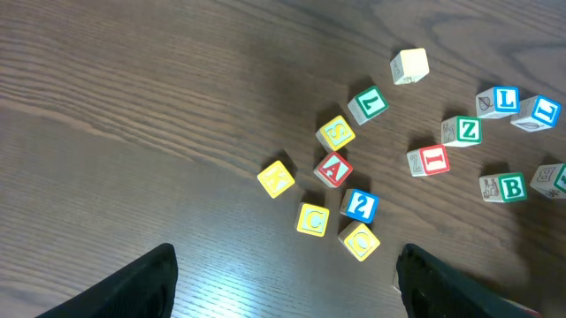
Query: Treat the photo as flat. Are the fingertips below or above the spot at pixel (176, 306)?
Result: above
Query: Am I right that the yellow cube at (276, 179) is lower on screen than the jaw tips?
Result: no
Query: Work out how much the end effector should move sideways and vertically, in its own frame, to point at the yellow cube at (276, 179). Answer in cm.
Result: left by 1, down by 8
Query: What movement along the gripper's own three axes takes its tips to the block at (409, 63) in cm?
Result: right by 14, up by 3, forward by 27
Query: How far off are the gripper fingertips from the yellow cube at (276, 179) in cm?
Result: 21
